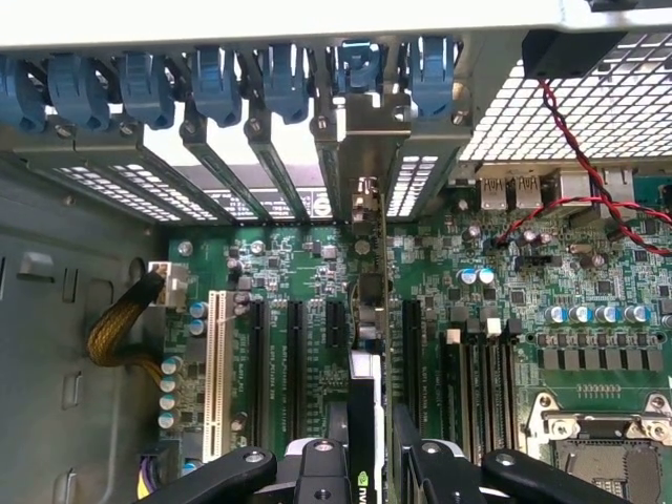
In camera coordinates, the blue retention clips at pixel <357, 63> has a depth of 11.5 centimetres.
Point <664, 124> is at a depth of 15.8 centimetres.
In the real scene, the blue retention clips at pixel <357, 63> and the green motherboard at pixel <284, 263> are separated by 13.4 centimetres, point to point.
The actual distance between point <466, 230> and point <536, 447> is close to 11.7 centimetres.
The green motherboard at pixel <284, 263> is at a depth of 23.1 centimetres.
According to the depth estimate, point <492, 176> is 21.0 centimetres from the camera.
